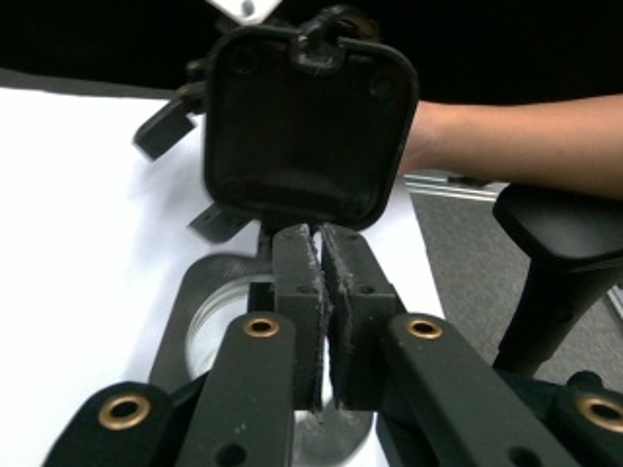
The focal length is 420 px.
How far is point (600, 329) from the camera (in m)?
1.08
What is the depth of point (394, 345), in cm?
6.8
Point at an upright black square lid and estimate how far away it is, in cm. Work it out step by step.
Position in the image: (308, 117)
Opposite edges: (205, 107), (410, 125)
Size in pixels = √((410 − 205)² + (125 − 107)²) = 206 px
True size ≈ 7.5 cm
Distance = focal length × true size / size in pixels = 420 × 7.5 / 206 = 15.3 cm
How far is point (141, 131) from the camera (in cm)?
27.9
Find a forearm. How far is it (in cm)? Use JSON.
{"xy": [548, 146], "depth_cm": 30.6}
